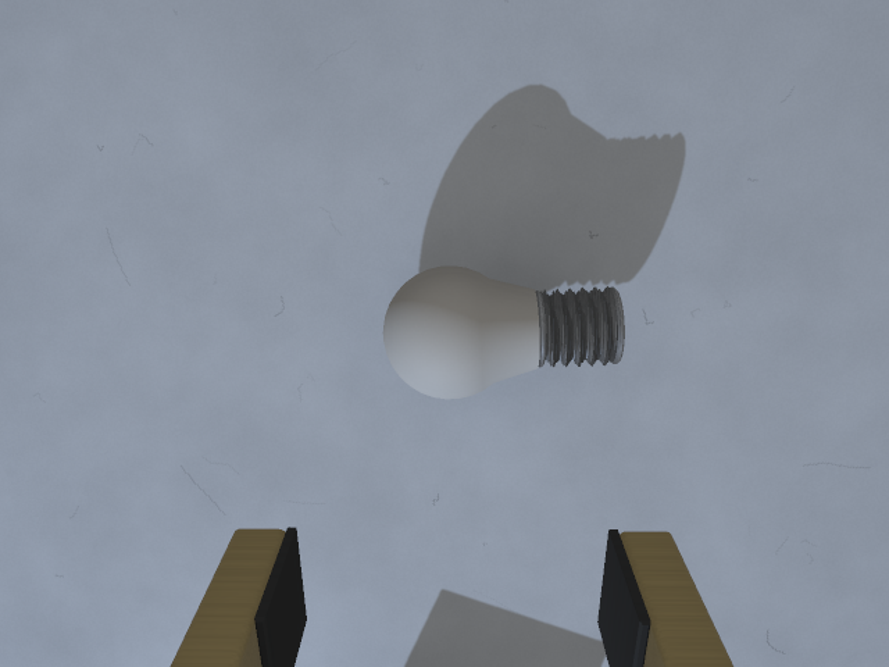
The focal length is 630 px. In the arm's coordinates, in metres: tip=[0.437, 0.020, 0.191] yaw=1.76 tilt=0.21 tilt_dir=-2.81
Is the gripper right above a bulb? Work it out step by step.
Bulb: at (493, 330)
Where the gripper would land: (462, 398)
Gap right in the picture ≈ 0.009 m
Gap up in the picture ≈ 0.033 m
Picture right, in the arm's axes = (cos(yaw), sin(yaw)) = (cos(1.76), sin(1.76)) = (-0.188, 0.982)
Picture up, in the arm's axes = (-sin(yaw), cos(yaw)) = (-0.982, -0.188)
Move = gap right × picture right + gap up × picture up = 0.009 × (-0.188, 0.982) + 0.033 × (-0.982, -0.188) = (-0.034, 0.003) m
Goal = tip + move = (0.437, 0.020) + (-0.034, 0.003) = (0.403, 0.023) m
Distance to move = √((-0.034)² + 0.003²) = 0.034 m
Lined up (within 0.02 m)? 0.034 ≥ 0.02, so no
